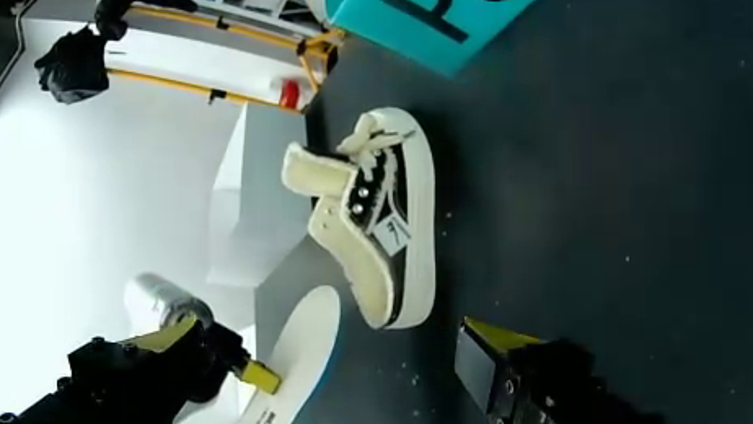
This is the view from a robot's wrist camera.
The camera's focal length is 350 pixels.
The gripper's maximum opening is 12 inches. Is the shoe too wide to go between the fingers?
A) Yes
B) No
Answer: B) No
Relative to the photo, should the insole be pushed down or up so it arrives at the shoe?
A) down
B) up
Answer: B) up
